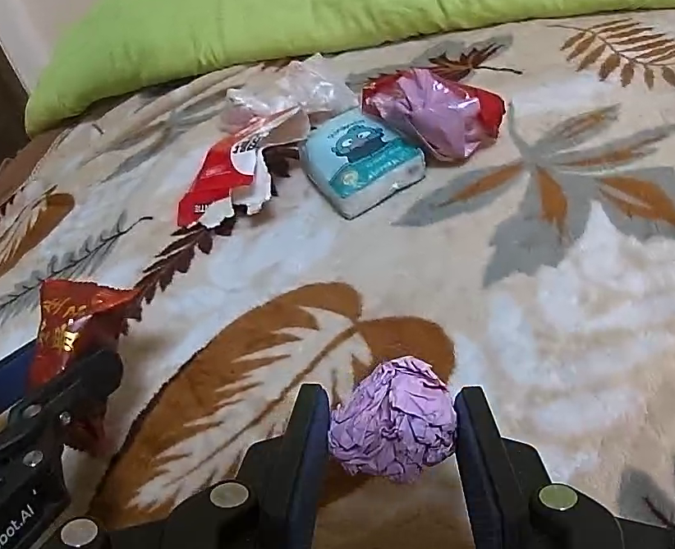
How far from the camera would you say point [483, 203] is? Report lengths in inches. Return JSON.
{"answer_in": 9.6}

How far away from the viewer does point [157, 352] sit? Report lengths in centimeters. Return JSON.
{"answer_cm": 23.8}

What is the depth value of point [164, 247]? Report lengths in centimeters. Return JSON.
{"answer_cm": 30.7}

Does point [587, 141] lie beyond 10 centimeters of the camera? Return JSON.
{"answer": true}

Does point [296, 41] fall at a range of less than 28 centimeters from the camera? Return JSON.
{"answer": false}

